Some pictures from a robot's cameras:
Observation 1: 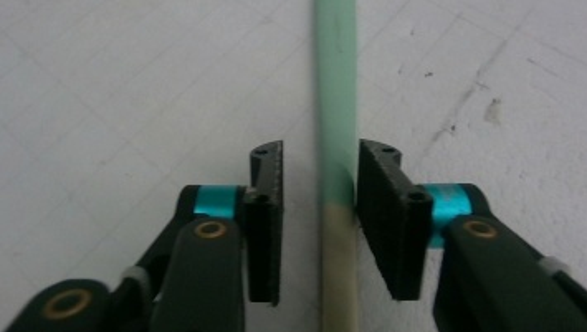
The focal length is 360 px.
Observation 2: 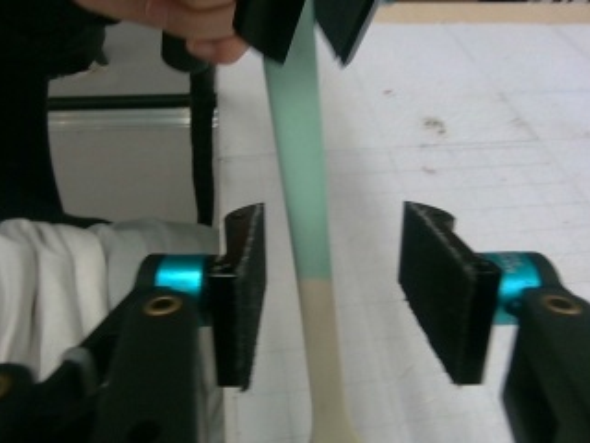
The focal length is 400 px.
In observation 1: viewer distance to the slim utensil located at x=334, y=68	12.8 centimetres
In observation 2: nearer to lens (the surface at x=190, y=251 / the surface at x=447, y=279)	the surface at x=447, y=279
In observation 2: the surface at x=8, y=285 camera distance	23.9 centimetres
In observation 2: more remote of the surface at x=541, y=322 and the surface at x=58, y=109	the surface at x=58, y=109
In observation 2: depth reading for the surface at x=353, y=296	21.7 centimetres
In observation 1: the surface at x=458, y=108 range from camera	12.2 centimetres
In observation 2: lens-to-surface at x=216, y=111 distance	31.9 centimetres
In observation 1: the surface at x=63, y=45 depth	13.4 centimetres
